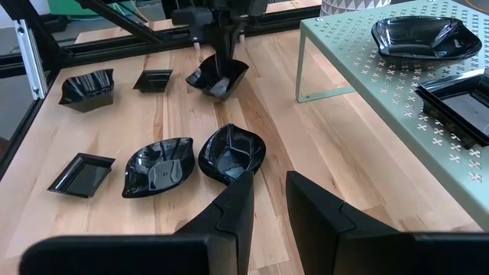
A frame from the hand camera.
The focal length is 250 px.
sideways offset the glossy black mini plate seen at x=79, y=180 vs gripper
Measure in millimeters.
239 millimeters left.

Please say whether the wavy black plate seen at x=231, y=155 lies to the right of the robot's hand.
Nope.

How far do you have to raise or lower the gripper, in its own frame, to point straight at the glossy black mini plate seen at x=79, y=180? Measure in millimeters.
115 millimeters down.

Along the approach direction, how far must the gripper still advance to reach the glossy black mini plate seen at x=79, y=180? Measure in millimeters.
193 millimeters.

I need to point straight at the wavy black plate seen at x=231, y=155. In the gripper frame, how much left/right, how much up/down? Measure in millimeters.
33 millimeters left; 85 millimeters down.

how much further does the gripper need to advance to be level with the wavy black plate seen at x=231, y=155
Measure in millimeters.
210 millimeters.

